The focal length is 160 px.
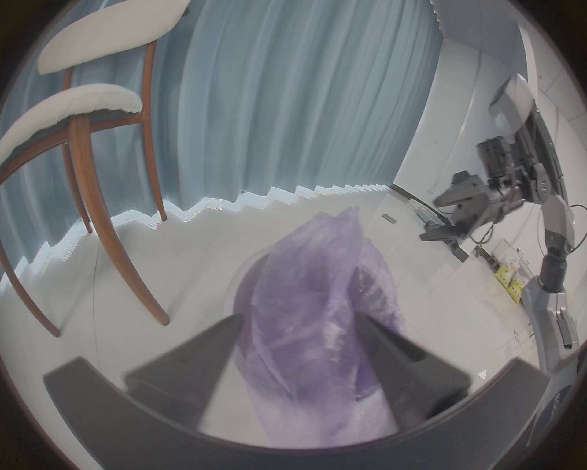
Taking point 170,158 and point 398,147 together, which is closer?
point 170,158

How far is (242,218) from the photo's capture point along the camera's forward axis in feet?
2.219

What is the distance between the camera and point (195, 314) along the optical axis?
1.064ft

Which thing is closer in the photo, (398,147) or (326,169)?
(326,169)

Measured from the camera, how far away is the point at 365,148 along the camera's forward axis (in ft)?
3.912

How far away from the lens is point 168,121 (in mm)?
367

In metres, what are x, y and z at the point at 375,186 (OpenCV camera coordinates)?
(1.055, -0.635, 1.855)

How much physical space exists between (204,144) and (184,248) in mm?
410

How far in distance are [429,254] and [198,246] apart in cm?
131.9

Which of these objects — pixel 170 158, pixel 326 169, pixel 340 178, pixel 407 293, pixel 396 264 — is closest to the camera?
pixel 170 158

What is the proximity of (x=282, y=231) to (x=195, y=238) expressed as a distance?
13.61 inches

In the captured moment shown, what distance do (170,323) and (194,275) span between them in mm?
149

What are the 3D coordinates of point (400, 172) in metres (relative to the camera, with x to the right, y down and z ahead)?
(1.686, -0.983, 2.093)

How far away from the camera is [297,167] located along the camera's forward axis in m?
0.832

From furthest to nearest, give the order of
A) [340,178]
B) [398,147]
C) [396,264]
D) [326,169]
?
[398,147] → [340,178] → [326,169] → [396,264]

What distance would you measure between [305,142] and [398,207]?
1.317m

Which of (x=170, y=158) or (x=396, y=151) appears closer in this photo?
(x=170, y=158)

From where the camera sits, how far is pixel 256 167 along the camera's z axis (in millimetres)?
708

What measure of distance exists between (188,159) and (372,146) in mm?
1448

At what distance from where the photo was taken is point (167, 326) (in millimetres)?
278

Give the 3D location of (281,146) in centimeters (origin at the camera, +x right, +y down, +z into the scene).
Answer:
(-6.1, -46.9, 77.1)

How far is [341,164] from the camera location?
1.136 meters

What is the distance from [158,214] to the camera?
0.512 m
